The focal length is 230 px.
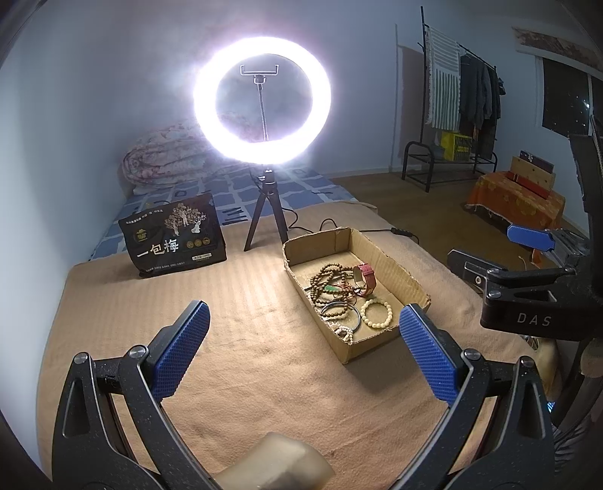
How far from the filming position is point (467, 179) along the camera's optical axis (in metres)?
2.087

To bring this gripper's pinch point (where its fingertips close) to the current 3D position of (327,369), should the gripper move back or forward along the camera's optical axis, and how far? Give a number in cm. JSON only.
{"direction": "forward", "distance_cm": 16.7}

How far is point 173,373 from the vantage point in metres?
0.069

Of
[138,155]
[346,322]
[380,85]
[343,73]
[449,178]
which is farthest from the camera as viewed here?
[449,178]

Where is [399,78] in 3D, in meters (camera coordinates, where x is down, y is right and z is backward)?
(-1.511, 0.924, -1.680)

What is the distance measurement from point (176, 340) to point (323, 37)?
2.055 m

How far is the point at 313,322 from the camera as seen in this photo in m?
0.374

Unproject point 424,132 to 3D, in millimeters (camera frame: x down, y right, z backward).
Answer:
(-1048, 1224, -1924)

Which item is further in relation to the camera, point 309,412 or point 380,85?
point 380,85

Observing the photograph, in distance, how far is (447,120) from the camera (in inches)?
63.16

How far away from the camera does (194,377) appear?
27.8 cm

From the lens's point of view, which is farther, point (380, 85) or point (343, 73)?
point (380, 85)

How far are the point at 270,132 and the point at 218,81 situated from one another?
0.490 ft

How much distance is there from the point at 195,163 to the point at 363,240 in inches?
38.22

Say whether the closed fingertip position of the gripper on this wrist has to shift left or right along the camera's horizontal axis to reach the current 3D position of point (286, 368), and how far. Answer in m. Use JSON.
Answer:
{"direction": "left", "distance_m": 0.023}

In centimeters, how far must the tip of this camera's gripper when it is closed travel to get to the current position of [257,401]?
23.3

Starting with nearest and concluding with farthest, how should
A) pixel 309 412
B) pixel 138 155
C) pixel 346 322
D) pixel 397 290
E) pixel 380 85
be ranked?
pixel 309 412 → pixel 346 322 → pixel 397 290 → pixel 138 155 → pixel 380 85

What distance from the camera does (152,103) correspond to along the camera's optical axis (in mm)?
1085

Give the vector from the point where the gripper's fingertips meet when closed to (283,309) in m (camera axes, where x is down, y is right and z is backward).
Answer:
(0.093, -0.033, -0.271)

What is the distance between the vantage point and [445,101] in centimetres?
149.4

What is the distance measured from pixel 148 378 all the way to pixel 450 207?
187.1cm

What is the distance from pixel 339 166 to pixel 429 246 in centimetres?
117.0

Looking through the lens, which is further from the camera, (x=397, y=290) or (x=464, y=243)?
(x=464, y=243)

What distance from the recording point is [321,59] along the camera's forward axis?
1426mm

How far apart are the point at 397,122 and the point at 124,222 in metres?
2.294

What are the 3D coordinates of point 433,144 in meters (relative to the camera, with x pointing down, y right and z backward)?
(-0.844, 1.186, -1.736)

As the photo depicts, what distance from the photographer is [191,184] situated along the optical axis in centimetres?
104.6
